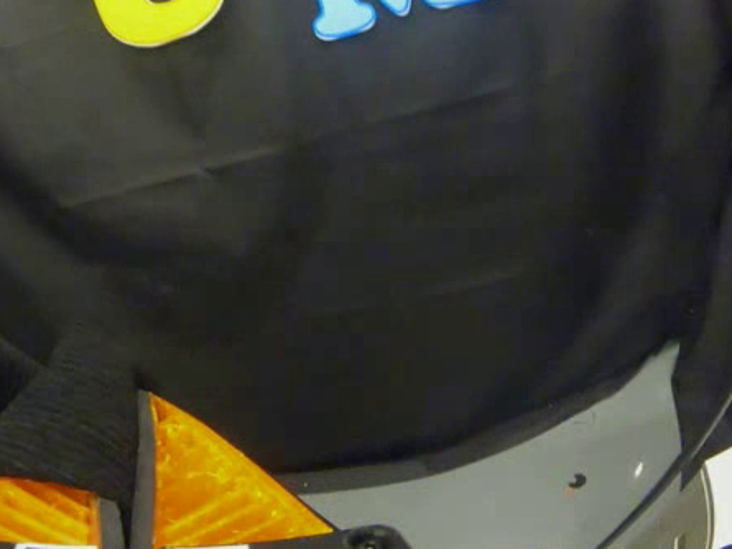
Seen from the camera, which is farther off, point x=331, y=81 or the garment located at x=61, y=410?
point x=331, y=81
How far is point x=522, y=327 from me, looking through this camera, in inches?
40.4 inches
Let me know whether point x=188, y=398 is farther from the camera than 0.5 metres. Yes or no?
yes
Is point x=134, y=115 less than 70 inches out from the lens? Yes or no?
yes
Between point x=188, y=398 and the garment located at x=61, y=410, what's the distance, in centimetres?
98.5 centimetres
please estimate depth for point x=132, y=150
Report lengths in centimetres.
80.6 centimetres
